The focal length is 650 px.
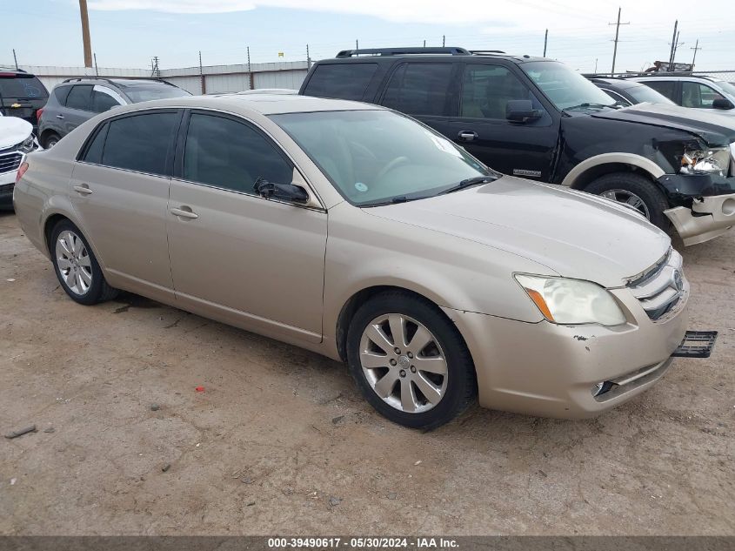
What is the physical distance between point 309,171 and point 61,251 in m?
2.71

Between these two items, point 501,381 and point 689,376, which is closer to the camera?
point 501,381

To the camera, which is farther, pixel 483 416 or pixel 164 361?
pixel 164 361

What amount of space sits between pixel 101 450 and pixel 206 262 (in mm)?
1299

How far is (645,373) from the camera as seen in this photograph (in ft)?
10.2

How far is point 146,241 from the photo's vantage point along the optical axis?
439 cm

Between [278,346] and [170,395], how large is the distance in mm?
875

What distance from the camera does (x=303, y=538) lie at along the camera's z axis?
2.58 metres

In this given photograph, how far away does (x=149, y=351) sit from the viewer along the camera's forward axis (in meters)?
4.37

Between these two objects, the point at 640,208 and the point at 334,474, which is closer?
the point at 334,474

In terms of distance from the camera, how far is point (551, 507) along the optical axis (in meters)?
2.74

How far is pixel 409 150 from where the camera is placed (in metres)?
4.22

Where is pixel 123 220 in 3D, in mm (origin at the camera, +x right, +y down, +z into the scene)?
(-1681, -378, 4504)

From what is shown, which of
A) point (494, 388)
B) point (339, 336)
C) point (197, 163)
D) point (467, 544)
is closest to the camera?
point (467, 544)

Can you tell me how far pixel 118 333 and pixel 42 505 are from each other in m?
2.00

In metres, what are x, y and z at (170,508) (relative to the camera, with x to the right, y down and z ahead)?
(-0.83, 0.98, 2.75)

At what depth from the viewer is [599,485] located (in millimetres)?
2893

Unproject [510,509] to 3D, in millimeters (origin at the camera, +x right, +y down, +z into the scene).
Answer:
(597, 980, 2732)

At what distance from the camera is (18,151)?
876 centimetres

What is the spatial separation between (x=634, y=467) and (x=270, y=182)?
2.39 m

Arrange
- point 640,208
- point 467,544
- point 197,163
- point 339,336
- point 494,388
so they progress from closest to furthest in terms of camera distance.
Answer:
point 467,544
point 494,388
point 339,336
point 197,163
point 640,208

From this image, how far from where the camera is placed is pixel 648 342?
2996 mm

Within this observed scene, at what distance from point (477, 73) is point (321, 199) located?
373 centimetres
